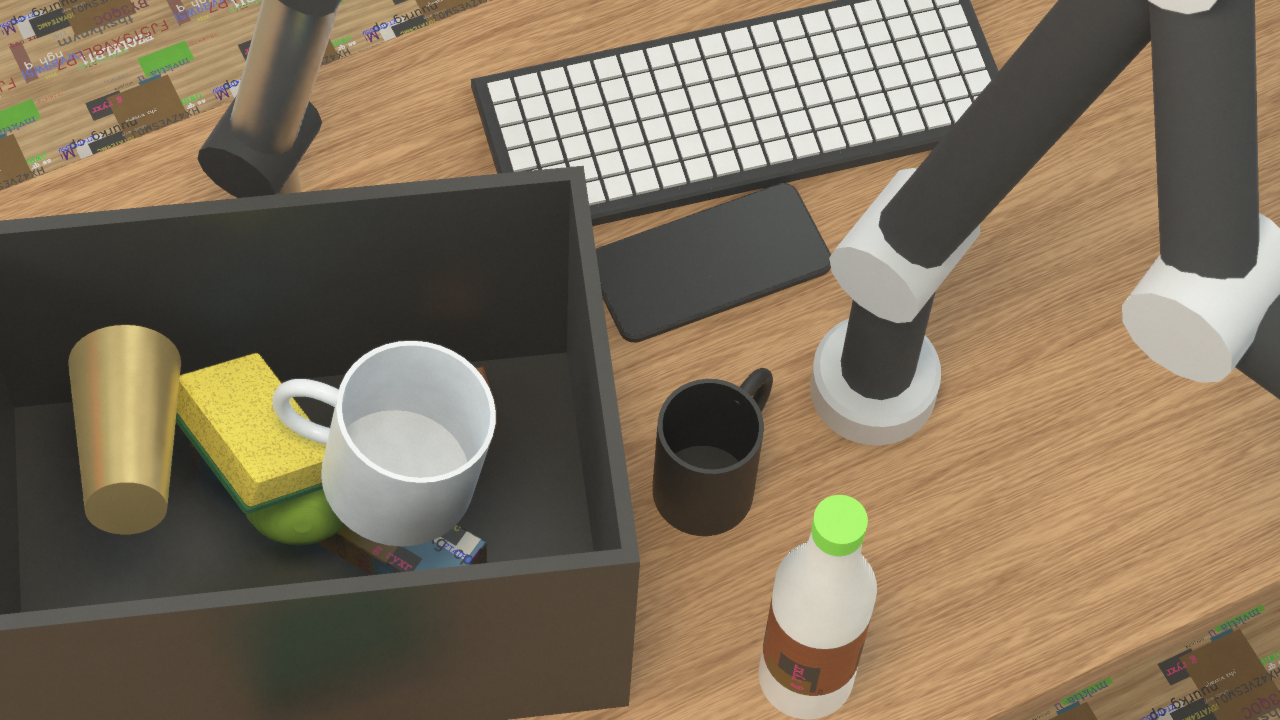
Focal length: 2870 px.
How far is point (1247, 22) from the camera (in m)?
1.347
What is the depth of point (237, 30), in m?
2.866
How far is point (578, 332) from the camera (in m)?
1.766
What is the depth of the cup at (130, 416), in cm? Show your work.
Actual span ≈ 12.5 cm
Opposite edges: (120, 325), (143, 531)
Apparent span = √((143 − 120)² + (531 − 325)²) = 207 px
Distance = focal length × actual span / apparent span = 2870 × 12.5 / 207 = 173.3 cm
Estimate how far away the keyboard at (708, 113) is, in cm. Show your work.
Actual span ≈ 35.9 cm
Opposite edges: (493, 160), (991, 53)
Apparent span = √((991 − 493)² + (160 − 53)²) = 509 px
Distance = focal length × actual span / apparent span = 2870 × 35.9 / 509 = 202.4 cm
